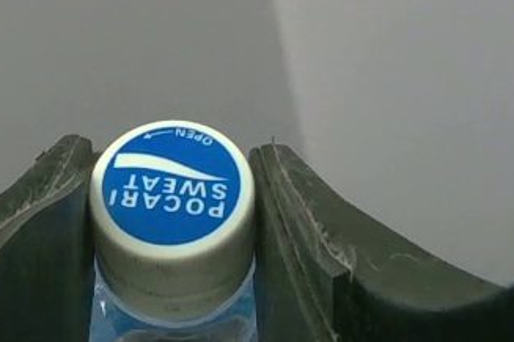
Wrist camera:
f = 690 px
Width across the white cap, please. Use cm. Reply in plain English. roughly 3 centimetres
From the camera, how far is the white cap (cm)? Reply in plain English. 12 centimetres, roughly.
